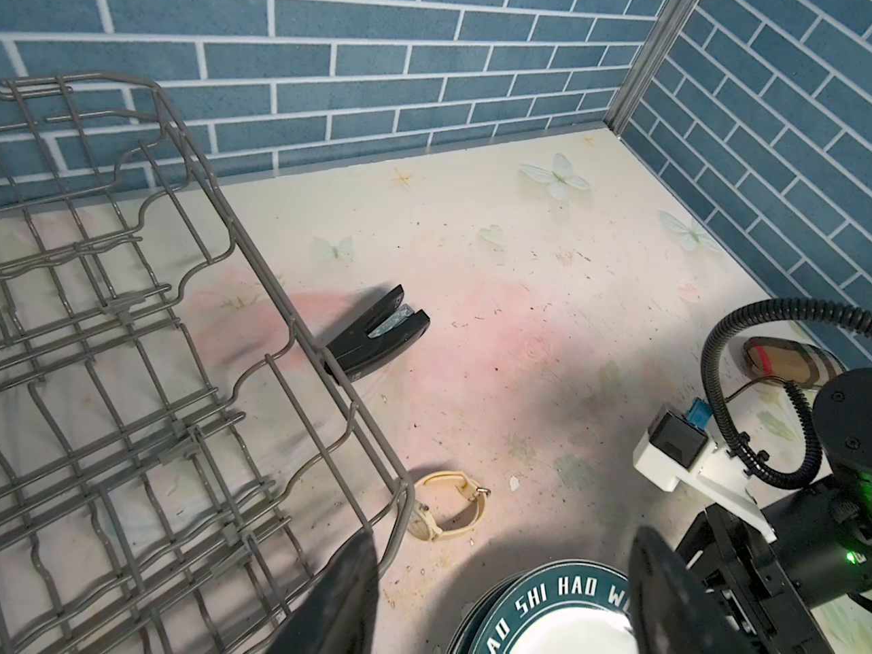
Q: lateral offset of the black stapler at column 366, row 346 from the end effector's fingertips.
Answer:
0.120 meters to the left.
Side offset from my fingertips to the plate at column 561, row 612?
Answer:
0.041 meters to the right.
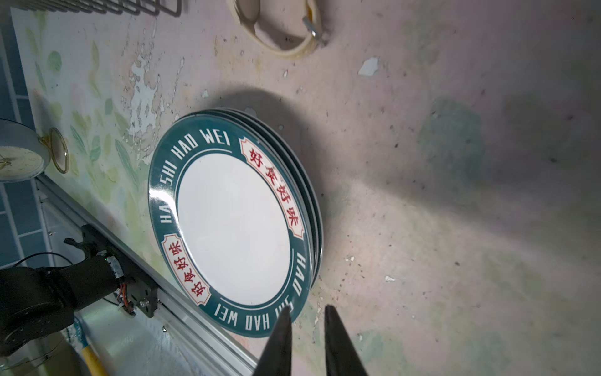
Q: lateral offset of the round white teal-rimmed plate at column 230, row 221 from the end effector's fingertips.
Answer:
0.070 meters to the left.
